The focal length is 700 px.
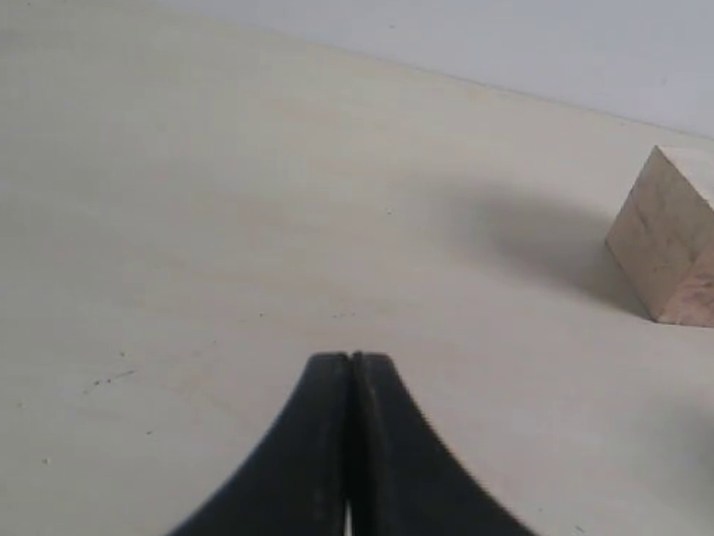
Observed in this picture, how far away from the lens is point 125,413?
0.31 meters

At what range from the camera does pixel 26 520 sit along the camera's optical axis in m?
0.27

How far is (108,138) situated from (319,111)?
0.549 ft

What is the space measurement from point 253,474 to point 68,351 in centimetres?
28.1

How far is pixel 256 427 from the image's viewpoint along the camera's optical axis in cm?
31.7

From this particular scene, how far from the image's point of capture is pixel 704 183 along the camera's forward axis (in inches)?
15.57

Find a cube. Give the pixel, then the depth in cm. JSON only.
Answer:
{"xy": [711, 242], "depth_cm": 38.3}

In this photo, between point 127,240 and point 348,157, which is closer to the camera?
point 127,240

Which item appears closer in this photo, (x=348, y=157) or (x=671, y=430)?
(x=671, y=430)

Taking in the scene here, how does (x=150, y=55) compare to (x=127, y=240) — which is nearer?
(x=127, y=240)

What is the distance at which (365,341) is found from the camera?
1.216 ft

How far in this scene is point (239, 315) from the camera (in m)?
0.37

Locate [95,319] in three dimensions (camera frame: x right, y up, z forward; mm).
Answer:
(-128, -25, 350)

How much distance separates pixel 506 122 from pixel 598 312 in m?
0.24

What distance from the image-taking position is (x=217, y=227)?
0.42m

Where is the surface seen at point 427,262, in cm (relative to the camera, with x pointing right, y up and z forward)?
(4.3, 0.4, 43.1)

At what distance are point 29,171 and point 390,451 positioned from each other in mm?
404

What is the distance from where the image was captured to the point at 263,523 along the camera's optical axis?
7.1 cm
